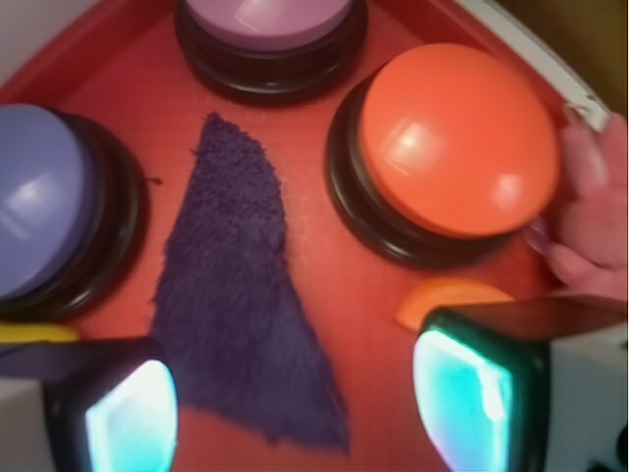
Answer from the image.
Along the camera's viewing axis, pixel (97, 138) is 122 mm out.
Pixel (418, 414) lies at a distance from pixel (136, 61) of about 198 mm.
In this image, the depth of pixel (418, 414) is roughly 123 mm.
